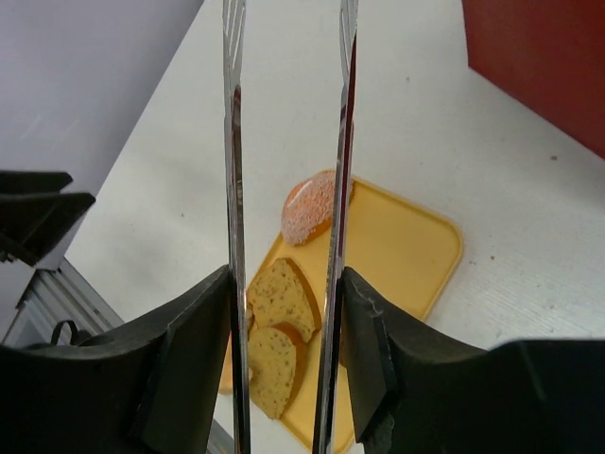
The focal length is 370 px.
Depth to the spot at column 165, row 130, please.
about 27.9 inches
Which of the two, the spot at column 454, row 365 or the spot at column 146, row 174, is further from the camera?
the spot at column 146, row 174
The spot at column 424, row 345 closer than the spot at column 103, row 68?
yes
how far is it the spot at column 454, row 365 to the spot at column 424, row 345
about 1.2 inches
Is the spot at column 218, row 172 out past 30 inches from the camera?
no
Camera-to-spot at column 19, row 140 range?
about 25.9 inches
